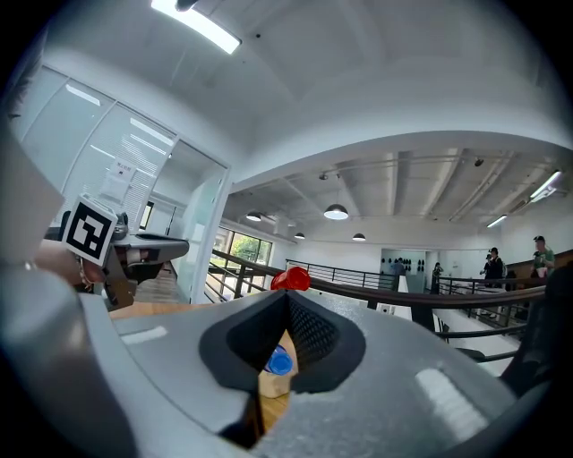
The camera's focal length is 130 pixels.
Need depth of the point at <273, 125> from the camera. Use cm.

The depth is 204.8 cm.

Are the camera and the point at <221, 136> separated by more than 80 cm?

yes

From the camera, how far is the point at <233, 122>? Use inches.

About 79.8 in.

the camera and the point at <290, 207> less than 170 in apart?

no

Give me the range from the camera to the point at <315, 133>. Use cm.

It's about 134.5 cm away.

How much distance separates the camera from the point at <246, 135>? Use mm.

It's 2269 mm away.

